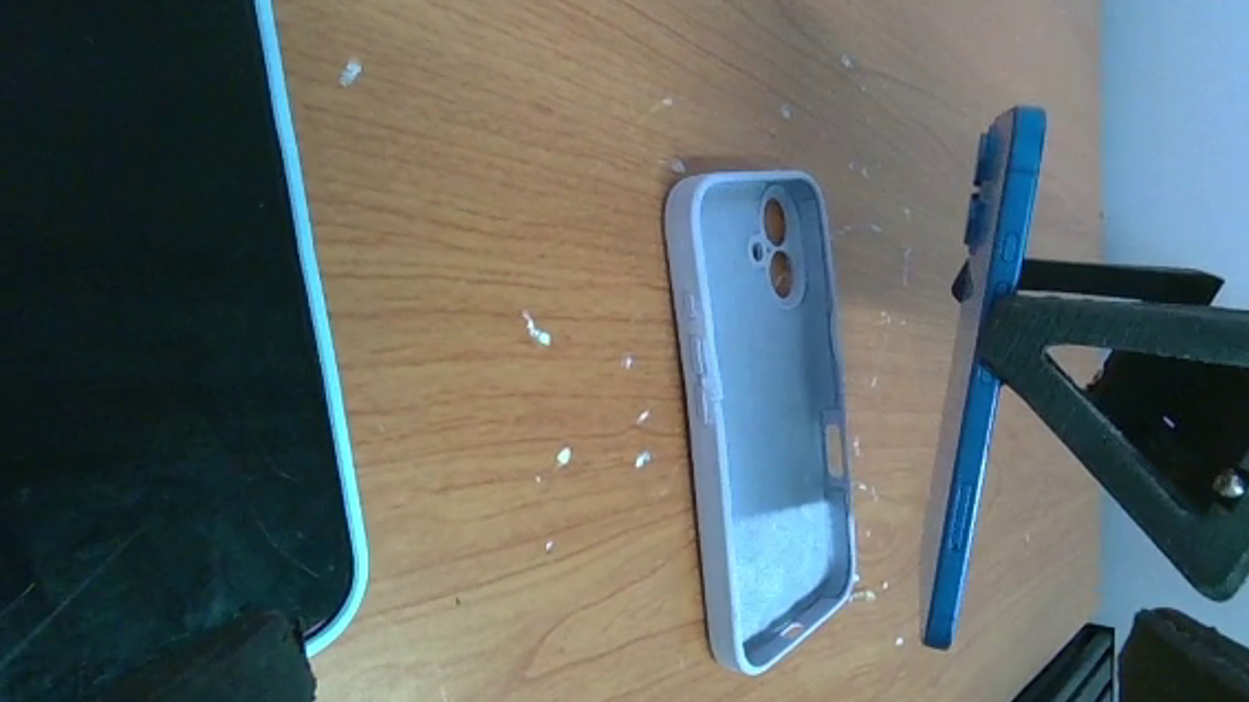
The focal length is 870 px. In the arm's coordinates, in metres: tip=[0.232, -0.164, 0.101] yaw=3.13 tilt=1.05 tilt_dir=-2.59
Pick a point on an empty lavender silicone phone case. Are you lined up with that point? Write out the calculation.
Empty lavender silicone phone case: at (761, 412)
Spot straight below the gripper: (299, 573)
Error right in the picture: about 0.160 m
Error up in the picture: about 0.023 m
Picture right, in the arm's axes = (cos(yaw), sin(yaw)) = (cos(3.13), sin(3.13)) = (-1.000, 0.012)
Picture up, in the arm's axes = (-sin(yaw), cos(yaw)) = (-0.012, -1.000)
Move = error right * picture right + error up * picture up = 0.160 * (-1.000, 0.012) + 0.023 * (-0.012, -1.000) = (-0.160, -0.021) m
Target = tip + move = (0.232, -0.164) + (-0.160, -0.021) = (0.072, -0.185) m
Length of the move = sqrt((-0.160)^2 + (-0.021)^2) = 0.161 m
Lined up (within 0.02 m)? 0.161 >= 0.02, so no
